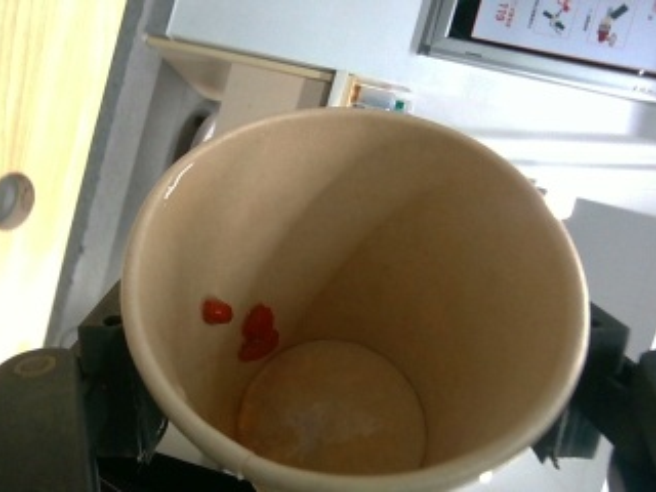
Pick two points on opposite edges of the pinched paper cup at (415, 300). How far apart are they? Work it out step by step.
Physical size ≈ 7.1 cm
Opposite edges: (121, 300), (587, 300)
Size in pixels = 587 - 121 = 466 px
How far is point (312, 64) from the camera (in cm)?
143.4
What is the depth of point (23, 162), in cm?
36.8
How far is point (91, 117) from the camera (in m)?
0.435
